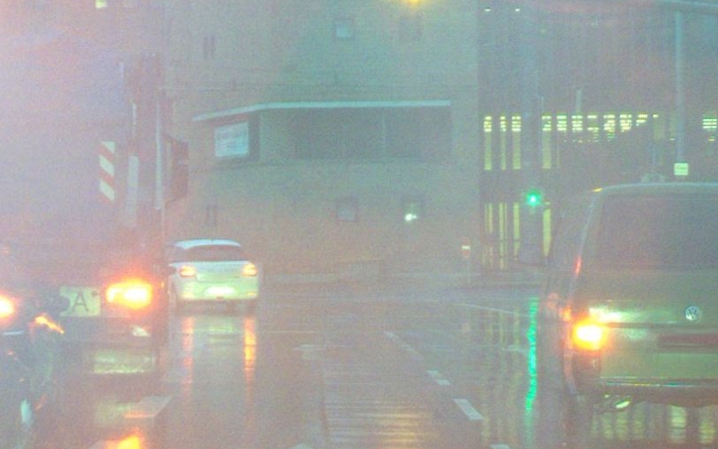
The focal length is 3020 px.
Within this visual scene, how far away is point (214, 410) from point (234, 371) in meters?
0.44

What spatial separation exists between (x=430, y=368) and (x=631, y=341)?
145cm

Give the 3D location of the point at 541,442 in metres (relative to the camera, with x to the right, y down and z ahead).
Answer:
(1.31, 1.57, 21.77)

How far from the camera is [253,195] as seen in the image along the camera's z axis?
29.7 m

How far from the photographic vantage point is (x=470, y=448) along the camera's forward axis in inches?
851

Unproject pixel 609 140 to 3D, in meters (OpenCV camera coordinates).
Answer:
(4.69, -1.57, 56.63)

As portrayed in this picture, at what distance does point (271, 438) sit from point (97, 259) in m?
2.43

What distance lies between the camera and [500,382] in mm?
21516

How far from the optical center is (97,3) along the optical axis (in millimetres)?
29515

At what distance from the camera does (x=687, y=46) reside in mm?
56384

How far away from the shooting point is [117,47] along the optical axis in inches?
1165

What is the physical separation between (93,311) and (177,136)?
189 cm

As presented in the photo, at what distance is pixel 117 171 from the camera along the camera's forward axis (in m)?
29.6

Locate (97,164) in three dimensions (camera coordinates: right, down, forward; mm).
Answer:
(-2556, -587, 29601)

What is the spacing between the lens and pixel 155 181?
2962cm

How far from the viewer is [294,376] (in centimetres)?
2963
